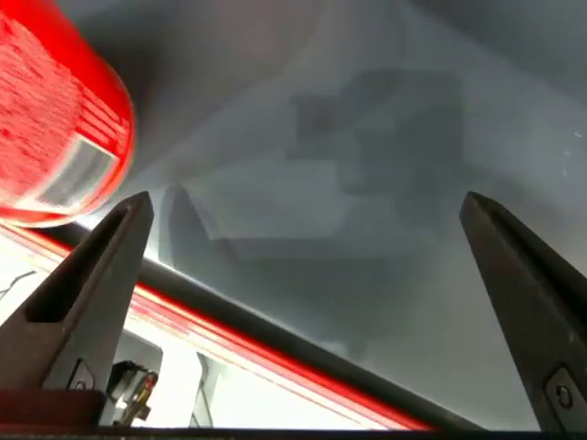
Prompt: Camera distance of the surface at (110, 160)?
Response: Roughly 5.1in.

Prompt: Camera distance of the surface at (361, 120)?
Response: Roughly 6.1in.

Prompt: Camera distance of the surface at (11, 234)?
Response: Roughly 5.6in.

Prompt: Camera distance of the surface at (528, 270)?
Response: Roughly 3.6in.

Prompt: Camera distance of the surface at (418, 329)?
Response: Roughly 6.1in.

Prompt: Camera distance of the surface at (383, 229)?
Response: Roughly 6.1in.

